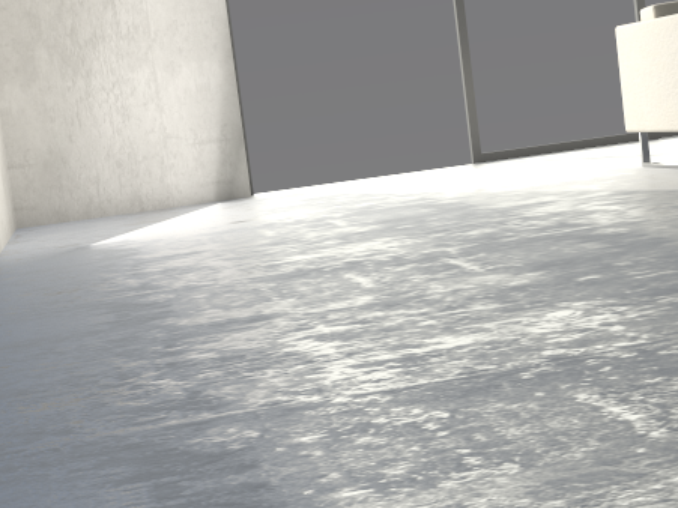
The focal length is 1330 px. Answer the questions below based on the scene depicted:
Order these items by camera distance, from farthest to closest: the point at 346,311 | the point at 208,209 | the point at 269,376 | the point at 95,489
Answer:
the point at 208,209
the point at 346,311
the point at 269,376
the point at 95,489

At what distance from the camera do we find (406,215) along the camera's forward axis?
470cm

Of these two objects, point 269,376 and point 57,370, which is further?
point 57,370

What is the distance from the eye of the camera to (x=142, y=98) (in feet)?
22.1

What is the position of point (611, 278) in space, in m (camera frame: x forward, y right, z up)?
(2.72, 0.55, -0.05)

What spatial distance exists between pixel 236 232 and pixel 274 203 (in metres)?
1.27

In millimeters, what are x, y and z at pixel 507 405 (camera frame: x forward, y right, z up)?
(1769, 222, -200)

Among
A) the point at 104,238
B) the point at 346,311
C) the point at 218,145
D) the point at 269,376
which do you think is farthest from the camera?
the point at 218,145

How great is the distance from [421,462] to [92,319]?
167 cm

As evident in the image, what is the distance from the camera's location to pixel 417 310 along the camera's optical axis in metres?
2.63

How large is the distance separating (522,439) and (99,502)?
0.50 meters

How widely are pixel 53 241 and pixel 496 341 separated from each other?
3.66 m

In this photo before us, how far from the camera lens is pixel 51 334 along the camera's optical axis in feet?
9.56

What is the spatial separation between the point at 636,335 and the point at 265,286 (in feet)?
4.36

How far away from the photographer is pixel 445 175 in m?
6.66

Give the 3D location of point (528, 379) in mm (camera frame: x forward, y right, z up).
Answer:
(1904, 269, -178)

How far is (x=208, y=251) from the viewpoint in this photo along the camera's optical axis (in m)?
4.30

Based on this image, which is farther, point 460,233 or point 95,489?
point 460,233

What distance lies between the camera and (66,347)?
270 centimetres

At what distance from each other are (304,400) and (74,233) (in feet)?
13.3

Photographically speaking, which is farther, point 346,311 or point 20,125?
point 20,125

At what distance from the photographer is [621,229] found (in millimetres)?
3527

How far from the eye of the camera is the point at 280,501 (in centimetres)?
146
